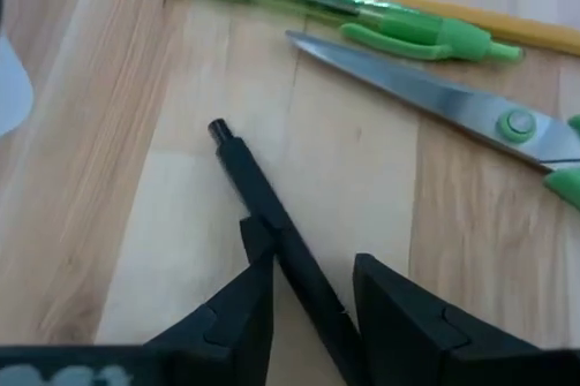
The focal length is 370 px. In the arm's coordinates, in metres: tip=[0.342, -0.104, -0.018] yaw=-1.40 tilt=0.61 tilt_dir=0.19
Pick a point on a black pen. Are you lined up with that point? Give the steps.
Black pen: pixel (276, 235)
Going straight down, the gripper lands at: (318, 276)
Error right in the image ≈ -0.012 m
Error up in the image ≈ 0.010 m
Image right, in the arm's axes = (cos(yaw), sin(yaw)) = (cos(-1.40), sin(-1.40)) = (0.170, -0.985)
Image up, in the arm's axes = (-sin(yaw), cos(yaw)) = (0.985, 0.170)
Move = error right × image right + error up × image up = -0.012 × (0.170, -0.985) + 0.010 × (0.985, 0.170) = (0.008, 0.014) m
New position = tip + move = (0.342, -0.104) + (0.008, 0.014) = (0.350, -0.090) m
Length of the move = √(0.008² + 0.014²) = 0.016 m
Lined up (within 0.02 m)? 0.016 < 0.02, so yes
